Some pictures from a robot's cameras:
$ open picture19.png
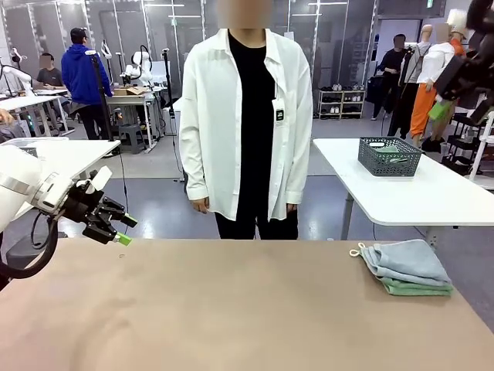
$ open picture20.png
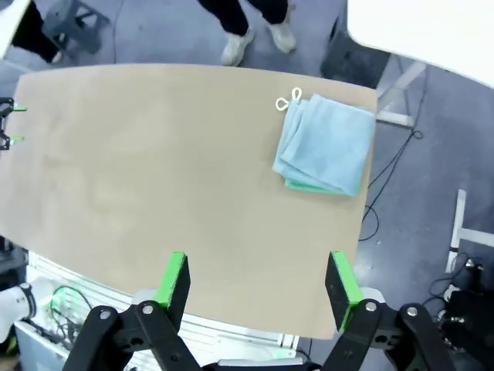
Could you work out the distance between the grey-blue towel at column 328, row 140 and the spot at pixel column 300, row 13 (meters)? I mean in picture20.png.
approx. 1.382m
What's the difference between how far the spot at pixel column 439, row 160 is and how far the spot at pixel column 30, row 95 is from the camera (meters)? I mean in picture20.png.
approx. 0.653m
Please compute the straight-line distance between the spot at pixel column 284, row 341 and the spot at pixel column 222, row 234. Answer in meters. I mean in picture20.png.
approx. 0.392m
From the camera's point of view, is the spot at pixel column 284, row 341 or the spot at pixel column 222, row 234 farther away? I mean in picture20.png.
the spot at pixel column 284, row 341
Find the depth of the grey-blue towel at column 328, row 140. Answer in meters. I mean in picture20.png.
approx. 0.559m
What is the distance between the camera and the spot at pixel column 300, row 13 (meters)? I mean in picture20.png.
approx. 1.487m
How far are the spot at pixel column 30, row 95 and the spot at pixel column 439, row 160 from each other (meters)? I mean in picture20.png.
approx. 1.999m
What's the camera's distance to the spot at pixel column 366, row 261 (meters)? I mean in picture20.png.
approx. 1.427m
